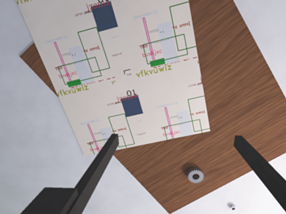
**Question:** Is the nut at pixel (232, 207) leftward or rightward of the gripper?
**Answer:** right

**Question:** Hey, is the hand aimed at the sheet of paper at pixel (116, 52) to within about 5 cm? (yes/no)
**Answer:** no

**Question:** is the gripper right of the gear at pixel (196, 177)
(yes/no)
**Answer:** no

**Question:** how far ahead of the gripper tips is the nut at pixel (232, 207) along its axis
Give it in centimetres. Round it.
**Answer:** approx. 9 cm

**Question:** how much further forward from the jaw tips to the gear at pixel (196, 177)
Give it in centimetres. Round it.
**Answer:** approx. 9 cm

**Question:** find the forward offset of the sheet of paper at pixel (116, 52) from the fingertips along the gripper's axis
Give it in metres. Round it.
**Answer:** approx. 0.09 m

